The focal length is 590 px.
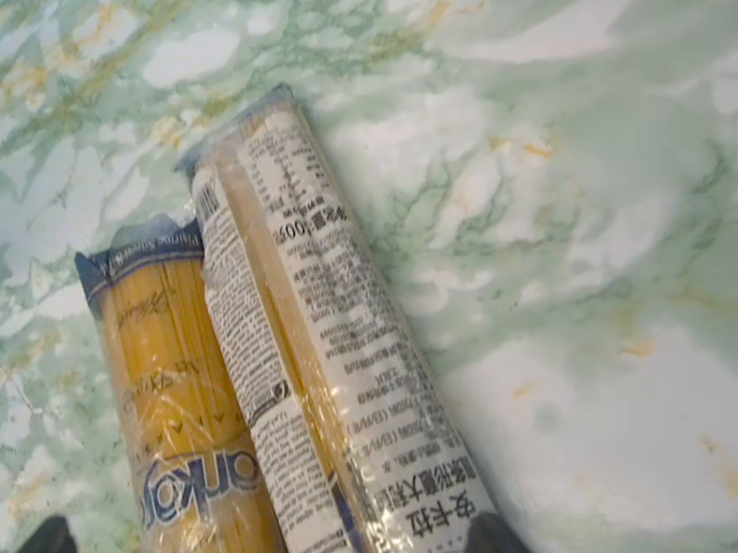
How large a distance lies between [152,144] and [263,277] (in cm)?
16.8

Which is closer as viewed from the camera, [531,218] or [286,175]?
[531,218]

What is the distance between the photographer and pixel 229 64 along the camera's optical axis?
349 mm

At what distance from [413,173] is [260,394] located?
0.12 m

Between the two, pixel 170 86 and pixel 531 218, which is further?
pixel 170 86

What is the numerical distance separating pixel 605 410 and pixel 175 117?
0.28m

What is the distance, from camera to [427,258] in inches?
10.18

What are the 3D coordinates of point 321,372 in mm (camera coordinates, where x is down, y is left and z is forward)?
(33, 19, 225)

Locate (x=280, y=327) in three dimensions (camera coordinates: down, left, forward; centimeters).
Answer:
(1.9, 3.6, 23.7)

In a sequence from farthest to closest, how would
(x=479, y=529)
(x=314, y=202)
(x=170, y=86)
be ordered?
(x=170, y=86), (x=314, y=202), (x=479, y=529)

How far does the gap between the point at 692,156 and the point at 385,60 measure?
0.460 ft

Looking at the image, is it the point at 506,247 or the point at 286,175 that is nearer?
the point at 506,247

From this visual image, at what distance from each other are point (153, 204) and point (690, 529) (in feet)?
0.94

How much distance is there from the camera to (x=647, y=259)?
225 mm

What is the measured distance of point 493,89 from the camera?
0.878 feet

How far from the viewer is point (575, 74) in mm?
254

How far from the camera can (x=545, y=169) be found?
0.815 ft

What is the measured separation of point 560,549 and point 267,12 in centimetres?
29.7

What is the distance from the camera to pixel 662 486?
0.677 ft

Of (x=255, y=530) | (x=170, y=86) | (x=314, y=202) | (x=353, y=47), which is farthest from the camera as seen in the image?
(x=170, y=86)

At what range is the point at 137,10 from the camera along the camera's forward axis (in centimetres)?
41.5

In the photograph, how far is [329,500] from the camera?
210 mm

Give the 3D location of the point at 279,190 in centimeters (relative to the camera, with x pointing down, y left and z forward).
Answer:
(-3.7, 4.0, 26.3)
